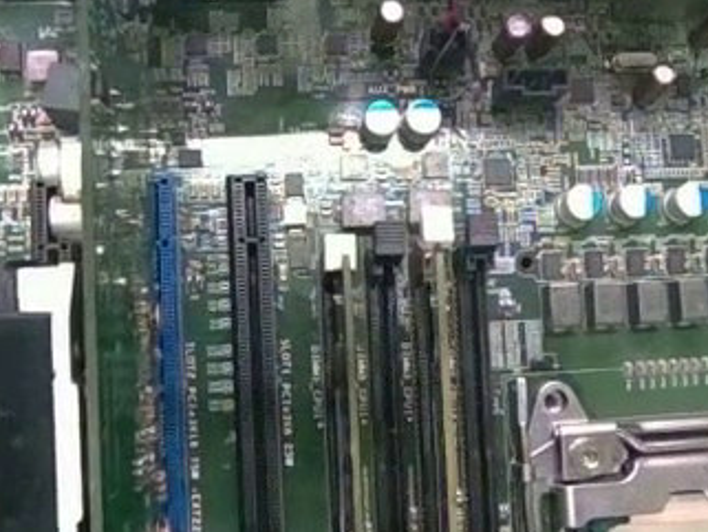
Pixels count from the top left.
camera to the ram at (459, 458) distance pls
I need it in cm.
about 18.8 centimeters
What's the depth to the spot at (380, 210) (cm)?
about 19.6 centimeters
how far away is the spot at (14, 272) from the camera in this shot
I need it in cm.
about 13.2 centimeters
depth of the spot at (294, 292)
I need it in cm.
about 19.6 centimeters
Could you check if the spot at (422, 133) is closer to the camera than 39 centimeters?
yes
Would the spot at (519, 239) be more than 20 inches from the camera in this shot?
no
